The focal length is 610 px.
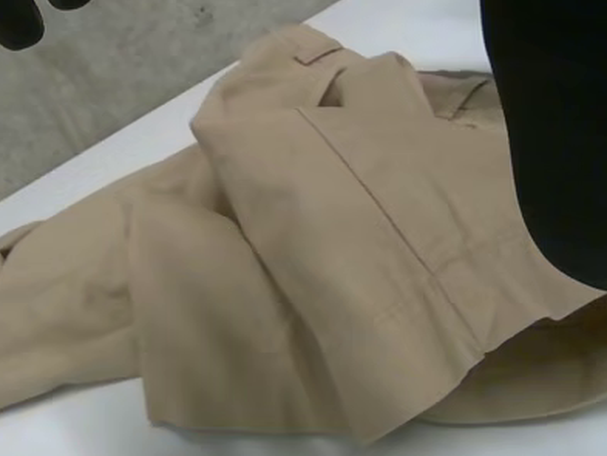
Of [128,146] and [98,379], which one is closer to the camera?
[98,379]

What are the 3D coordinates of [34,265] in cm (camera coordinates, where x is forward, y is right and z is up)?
(36.5, -16.7, -2.3)

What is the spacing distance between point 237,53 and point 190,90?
8.6 centimetres

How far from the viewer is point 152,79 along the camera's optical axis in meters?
0.710

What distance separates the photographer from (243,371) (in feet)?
0.865

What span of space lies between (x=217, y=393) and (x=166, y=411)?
2.8 cm

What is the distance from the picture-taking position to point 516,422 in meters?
0.238

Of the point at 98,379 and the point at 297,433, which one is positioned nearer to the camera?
the point at 297,433

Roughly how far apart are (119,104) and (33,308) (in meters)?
0.404

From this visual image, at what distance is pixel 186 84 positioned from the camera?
0.738 meters

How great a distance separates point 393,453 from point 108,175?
17.71 inches

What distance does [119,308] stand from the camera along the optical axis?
1.093ft

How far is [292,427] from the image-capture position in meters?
0.257

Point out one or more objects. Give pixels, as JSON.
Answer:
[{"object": "tan shorts", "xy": [280, 255]}]

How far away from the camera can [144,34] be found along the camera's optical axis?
0.689 m

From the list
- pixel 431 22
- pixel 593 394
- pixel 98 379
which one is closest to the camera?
pixel 593 394

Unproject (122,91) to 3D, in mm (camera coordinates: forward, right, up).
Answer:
(692, -214, 161)

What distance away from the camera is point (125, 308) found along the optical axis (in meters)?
0.332
